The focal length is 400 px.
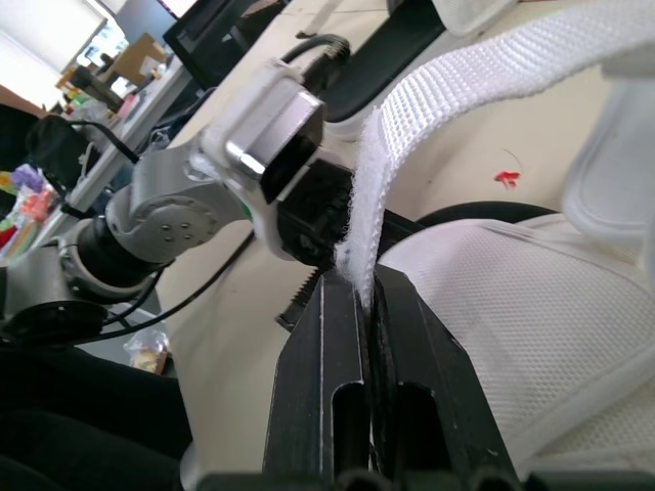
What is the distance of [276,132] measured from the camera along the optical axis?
0.155 metres

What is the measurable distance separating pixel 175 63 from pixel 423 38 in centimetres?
130.6

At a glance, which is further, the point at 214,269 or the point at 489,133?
the point at 214,269

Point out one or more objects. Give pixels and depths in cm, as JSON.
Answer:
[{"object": "white strap", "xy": [461, 92], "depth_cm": 7.6}]

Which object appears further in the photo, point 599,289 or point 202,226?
point 202,226

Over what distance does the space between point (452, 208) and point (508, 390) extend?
0.401ft

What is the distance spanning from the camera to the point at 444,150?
25.9 centimetres

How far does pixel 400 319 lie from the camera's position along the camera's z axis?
0.070 m

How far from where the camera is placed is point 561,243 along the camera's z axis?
12.4 centimetres

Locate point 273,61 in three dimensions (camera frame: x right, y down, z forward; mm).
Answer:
(-21, -75, 157)

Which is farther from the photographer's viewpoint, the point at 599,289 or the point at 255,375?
the point at 255,375

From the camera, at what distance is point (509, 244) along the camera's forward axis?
0.434 ft

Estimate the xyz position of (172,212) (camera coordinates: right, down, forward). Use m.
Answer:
(-0.099, -0.024, 0.254)

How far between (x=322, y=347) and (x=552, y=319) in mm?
80

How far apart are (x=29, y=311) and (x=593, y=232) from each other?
35.0 cm

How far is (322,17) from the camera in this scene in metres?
0.535

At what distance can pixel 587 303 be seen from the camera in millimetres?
110

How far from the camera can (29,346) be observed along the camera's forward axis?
31.3cm
